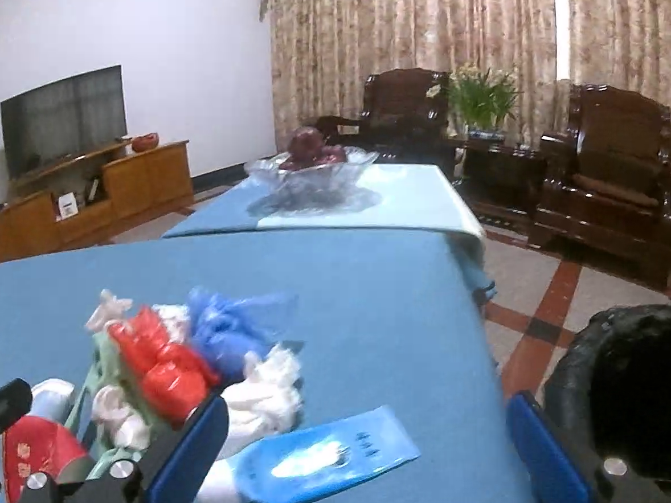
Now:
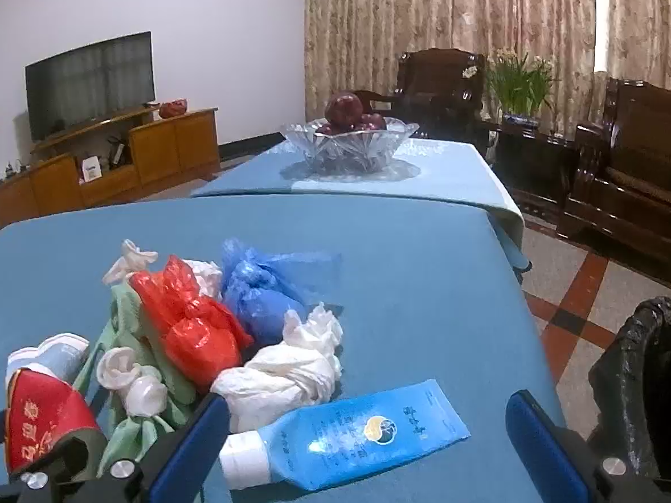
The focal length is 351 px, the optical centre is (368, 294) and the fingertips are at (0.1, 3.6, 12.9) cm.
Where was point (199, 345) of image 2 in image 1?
[172, 387]
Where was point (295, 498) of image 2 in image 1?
out of view
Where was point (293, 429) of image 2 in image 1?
[257, 457]
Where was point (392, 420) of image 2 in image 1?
[347, 444]
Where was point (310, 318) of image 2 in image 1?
[269, 357]
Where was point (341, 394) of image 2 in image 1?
[302, 423]
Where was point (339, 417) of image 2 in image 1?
[299, 445]
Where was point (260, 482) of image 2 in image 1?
out of view
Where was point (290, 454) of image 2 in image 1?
[255, 479]
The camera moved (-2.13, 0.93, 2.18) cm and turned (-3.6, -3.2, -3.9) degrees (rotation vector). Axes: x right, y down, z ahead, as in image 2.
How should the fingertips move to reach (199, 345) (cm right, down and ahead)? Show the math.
In image 1: (172, 387)
Lens distortion: too large to triangulate
Estimated depth ≈ 17.7 cm
Right of the camera ≈ -9.3 cm
Down from the camera ≈ 2.8 cm
From the fingertips = (right, down, depth) - fingertips = (-9.3, 2.8, 17.7) - (0.1, 3.6, 12.9) = (-9.4, -0.8, 4.8) cm
Would closing now pinch that exact spot? no
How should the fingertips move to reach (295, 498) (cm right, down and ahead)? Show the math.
In image 1: out of view, so can't triangulate
Estimated depth ≈ 15.2 cm
Right of the camera ≈ -3.7 cm
Down from the camera ≈ 10.2 cm
From the fingertips = (right, down, depth) - fingertips = (-3.7, 10.2, 15.2) - (0.1, 3.6, 12.9) = (-3.8, 6.6, 2.3) cm
Would closing now pinch that exact spot? no
